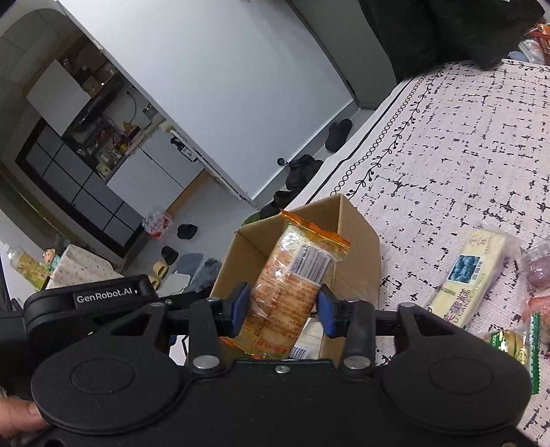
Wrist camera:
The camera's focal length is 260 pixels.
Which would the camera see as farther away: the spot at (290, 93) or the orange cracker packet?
The spot at (290, 93).
